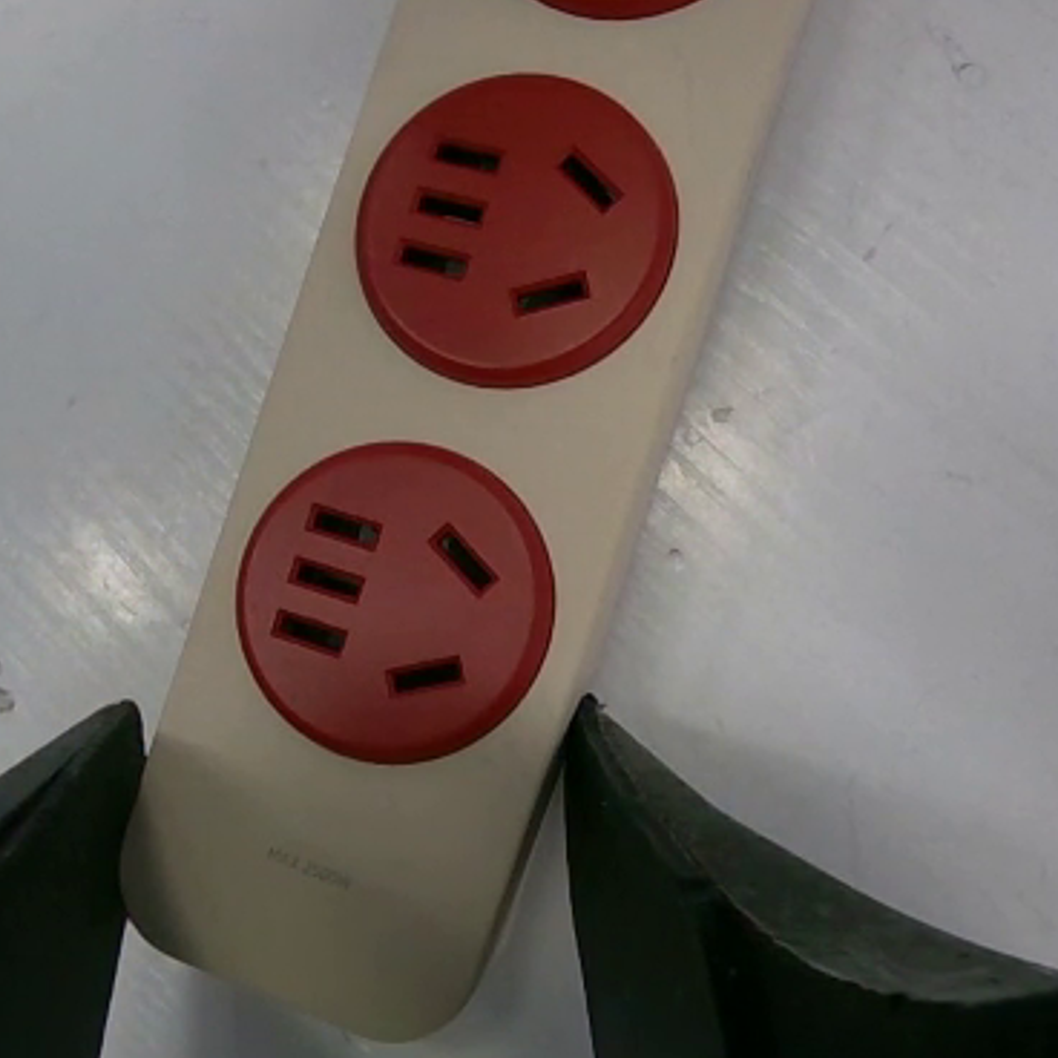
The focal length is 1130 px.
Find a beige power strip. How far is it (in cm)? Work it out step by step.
Pixel: (320, 878)
Opposite edges: (275, 996), (600, 20)
Span in pixels = √((600 - 275)² + (996 - 20)²) = 1029 px
Real span ≈ 11.7 cm
Depth = focal length × real span / span in pixels = 1130 × 11.7 / 1029 = 12.8 cm
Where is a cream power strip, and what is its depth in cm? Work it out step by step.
Pixel: (498, 326)
Opposite edges: (278, 370), (649, 493)
Span in pixels = √((649 - 278)² + (493 - 370)²) = 391 px
Real span ≈ 4.6 cm
Depth = focal length × real span / span in pixels = 1130 × 4.6 / 391 = 13.3 cm
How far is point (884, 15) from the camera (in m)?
0.150
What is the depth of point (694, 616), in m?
0.149
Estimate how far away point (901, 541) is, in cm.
14.5
